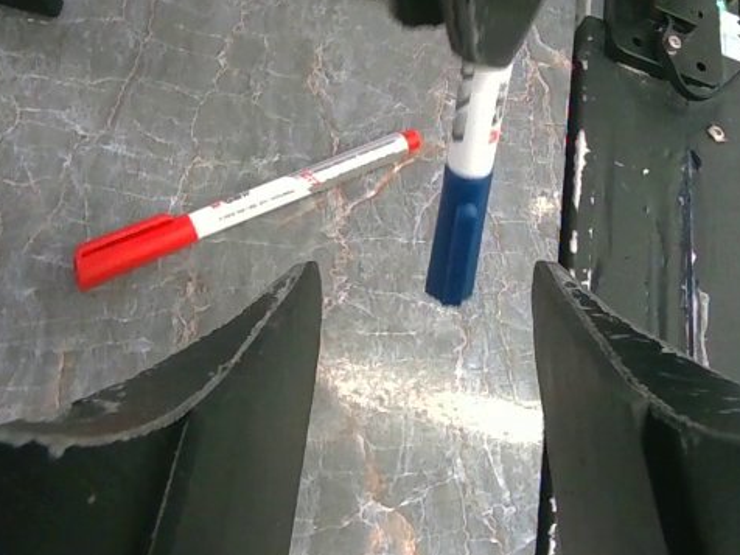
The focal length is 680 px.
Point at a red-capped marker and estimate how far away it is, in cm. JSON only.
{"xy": [122, 251], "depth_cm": 22.8}
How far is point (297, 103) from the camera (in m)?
0.288
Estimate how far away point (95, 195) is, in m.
0.244
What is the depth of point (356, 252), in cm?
26.7
